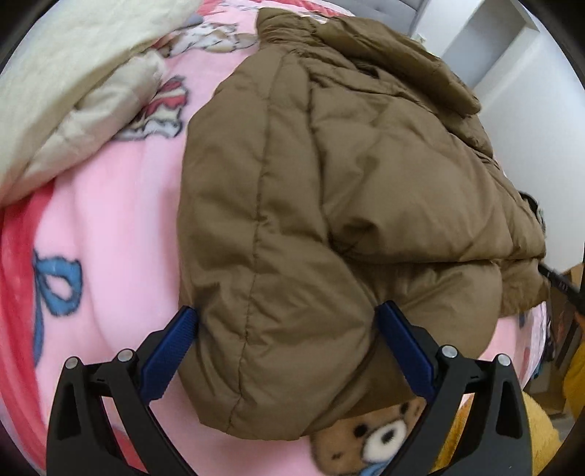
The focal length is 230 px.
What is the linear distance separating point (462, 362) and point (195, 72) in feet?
1.178

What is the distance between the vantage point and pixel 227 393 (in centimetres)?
8.3

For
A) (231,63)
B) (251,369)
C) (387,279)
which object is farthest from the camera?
(231,63)

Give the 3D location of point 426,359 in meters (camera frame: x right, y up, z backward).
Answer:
(0.049, -0.040, -0.063)

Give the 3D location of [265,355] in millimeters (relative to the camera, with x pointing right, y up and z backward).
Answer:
(-10, -45, -85)

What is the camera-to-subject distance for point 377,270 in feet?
0.386

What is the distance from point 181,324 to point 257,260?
0.046 metres

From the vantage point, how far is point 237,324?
0.287 ft

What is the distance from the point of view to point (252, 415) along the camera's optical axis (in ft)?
0.259

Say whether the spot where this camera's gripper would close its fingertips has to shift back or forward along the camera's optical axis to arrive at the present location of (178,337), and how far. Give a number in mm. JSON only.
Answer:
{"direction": "back", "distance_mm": 46}

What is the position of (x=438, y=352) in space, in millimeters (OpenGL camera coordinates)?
(53, -38, -63)

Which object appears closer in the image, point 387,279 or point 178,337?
point 178,337

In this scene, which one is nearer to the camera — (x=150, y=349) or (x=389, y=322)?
(x=150, y=349)

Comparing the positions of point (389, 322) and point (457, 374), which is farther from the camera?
point (389, 322)

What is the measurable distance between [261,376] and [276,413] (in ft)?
0.067

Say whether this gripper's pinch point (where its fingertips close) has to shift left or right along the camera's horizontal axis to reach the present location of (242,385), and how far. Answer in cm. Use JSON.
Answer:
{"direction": "left", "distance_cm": 2.0}

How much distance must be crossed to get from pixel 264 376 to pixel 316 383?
23 millimetres

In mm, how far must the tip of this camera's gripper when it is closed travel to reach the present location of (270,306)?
44

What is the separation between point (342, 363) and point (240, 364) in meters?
0.045

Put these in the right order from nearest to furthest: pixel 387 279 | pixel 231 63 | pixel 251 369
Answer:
pixel 251 369 → pixel 387 279 → pixel 231 63

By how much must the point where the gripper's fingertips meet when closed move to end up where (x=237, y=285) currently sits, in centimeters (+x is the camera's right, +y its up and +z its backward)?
(-2.2, 1.9, 3.9)

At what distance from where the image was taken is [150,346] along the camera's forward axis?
0.230ft

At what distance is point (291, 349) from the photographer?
88 millimetres

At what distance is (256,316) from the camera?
0.289 feet

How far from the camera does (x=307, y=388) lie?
84 mm

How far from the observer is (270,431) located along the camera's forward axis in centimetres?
7.9
